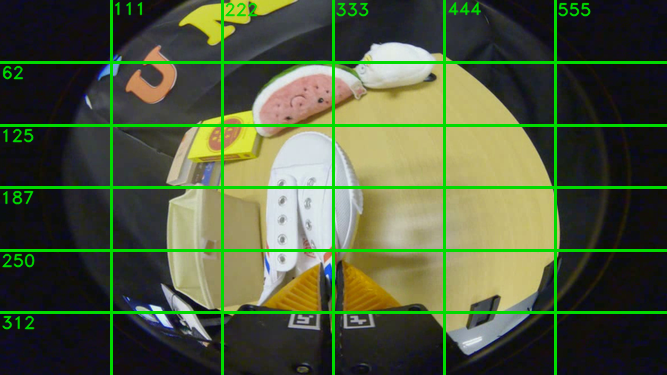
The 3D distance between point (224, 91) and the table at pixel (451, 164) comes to 78.3 centimetres.
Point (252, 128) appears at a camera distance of 46.5 centimetres.
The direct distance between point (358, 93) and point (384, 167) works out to 23.5 centimetres.
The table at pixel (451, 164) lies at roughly 26.4 centimetres from the camera.
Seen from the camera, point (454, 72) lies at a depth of 33.4 centimetres.
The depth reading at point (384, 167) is 31.7 centimetres.
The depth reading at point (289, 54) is 42.9 centimetres.
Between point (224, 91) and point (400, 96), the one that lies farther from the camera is point (224, 91).
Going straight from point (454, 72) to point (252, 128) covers 63.6 centimetres.
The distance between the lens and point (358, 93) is 38.7 centimetres.
